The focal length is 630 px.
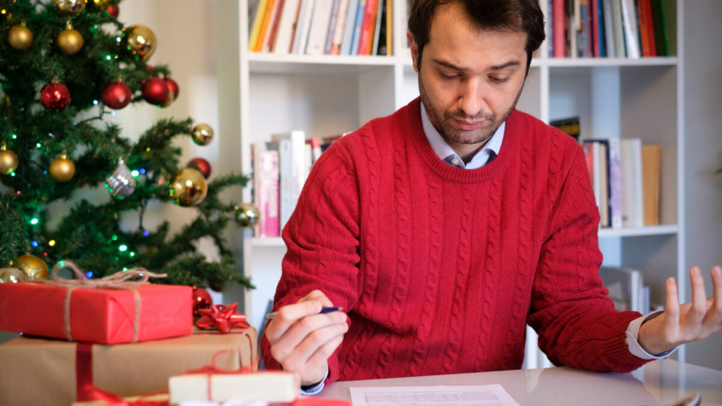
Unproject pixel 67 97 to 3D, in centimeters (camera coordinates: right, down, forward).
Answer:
(-65, -23, 139)

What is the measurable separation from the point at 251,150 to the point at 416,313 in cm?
88

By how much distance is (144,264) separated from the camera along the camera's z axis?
1654mm

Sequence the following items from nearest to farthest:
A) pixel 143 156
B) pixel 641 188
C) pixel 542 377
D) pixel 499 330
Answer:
pixel 542 377 → pixel 499 330 → pixel 143 156 → pixel 641 188

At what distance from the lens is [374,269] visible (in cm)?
109

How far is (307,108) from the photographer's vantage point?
2.09 meters

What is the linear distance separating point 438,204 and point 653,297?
133 centimetres

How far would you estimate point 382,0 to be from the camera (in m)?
1.83

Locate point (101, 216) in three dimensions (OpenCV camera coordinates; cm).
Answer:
(-69, 4, 167)

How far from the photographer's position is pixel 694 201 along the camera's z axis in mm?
2082

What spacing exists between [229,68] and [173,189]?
483mm

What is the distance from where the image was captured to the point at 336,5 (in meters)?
1.80

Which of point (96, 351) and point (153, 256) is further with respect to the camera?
point (153, 256)

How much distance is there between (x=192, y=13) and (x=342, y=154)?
1125mm

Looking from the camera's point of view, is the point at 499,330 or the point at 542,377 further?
the point at 499,330

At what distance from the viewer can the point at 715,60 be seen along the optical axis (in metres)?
2.05

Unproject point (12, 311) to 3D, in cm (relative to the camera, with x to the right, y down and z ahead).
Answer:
(-44, 14, 80)

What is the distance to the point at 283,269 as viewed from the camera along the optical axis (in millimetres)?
1044

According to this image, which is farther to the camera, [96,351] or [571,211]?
[571,211]

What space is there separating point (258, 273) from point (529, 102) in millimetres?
1036

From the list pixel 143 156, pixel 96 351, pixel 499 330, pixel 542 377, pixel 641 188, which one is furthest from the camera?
pixel 641 188

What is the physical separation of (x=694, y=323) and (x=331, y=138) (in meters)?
1.23

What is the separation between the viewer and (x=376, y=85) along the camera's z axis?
1.97 metres
